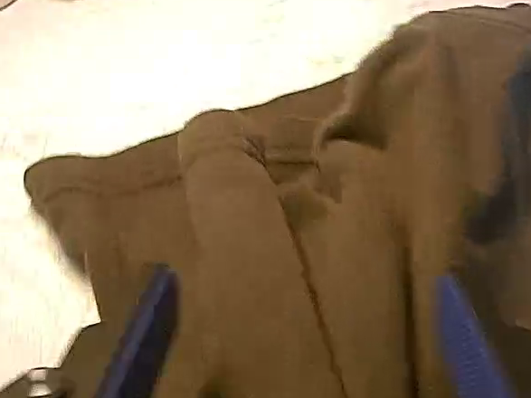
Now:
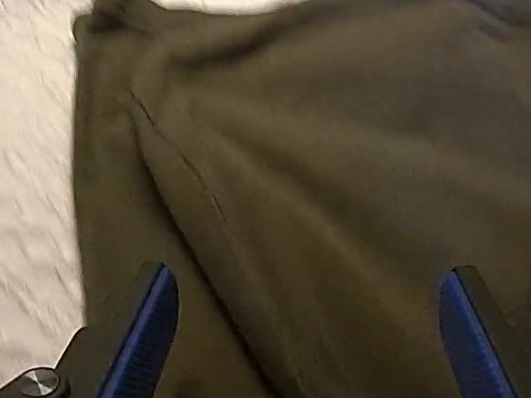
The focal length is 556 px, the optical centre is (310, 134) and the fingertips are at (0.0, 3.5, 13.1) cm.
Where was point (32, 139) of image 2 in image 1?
[0, 326]
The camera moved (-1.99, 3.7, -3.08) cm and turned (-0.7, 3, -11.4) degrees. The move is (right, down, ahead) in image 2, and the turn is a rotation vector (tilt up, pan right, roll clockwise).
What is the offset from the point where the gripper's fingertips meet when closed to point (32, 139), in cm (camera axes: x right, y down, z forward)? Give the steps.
Same point in image 1: (0, 326)
Lens distortion: too large to triangulate
Depth ≈ 17.6 cm
Right of the camera ≈ -9.7 cm
Down from the camera ≈ 0.2 cm
Offset = (right, down, depth) − fingertips = (-9.7, 0.2, 17.6) − (0.0, 3.5, 13.1) = (-9.7, -3.3, 4.5) cm
Would the fingertips close on that exact spot? no
